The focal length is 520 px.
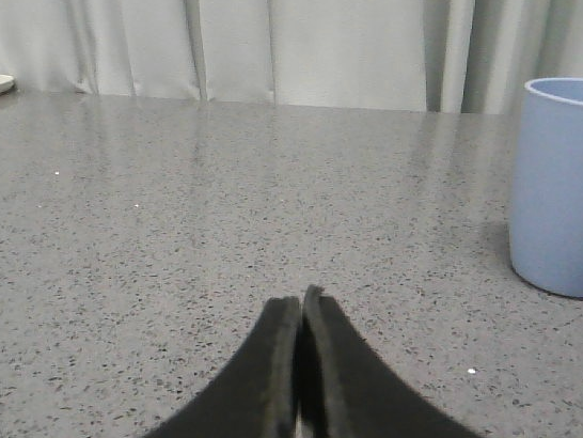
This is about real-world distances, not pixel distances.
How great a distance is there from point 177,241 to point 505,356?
195 millimetres

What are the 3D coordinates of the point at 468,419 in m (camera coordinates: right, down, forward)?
(0.068, 0.077, 0.202)

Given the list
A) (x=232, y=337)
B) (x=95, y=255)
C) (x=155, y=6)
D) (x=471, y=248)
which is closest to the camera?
(x=232, y=337)

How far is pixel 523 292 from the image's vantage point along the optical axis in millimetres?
286

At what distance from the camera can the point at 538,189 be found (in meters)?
0.267

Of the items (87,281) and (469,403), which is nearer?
(469,403)

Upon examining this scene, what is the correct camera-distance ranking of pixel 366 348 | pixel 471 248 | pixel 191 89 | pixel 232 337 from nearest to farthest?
pixel 366 348, pixel 232 337, pixel 471 248, pixel 191 89

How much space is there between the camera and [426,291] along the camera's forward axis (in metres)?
0.284

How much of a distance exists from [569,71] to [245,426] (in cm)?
71.5

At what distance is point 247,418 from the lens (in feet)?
0.231

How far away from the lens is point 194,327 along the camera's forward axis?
0.819 ft

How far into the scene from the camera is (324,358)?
89 millimetres

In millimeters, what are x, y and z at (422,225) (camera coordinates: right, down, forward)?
(90, 5, 358)

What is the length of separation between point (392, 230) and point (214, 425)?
293mm

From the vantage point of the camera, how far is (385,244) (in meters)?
0.332

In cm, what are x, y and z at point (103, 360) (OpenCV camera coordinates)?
(-8.0, 6.0, 22.7)

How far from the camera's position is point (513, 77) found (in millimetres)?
658

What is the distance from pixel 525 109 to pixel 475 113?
457mm

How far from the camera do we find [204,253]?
1.032 feet

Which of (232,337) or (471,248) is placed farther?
(471,248)

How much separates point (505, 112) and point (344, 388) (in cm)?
67.5

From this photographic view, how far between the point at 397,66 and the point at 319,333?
0.598 metres

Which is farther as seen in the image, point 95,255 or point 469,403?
point 95,255
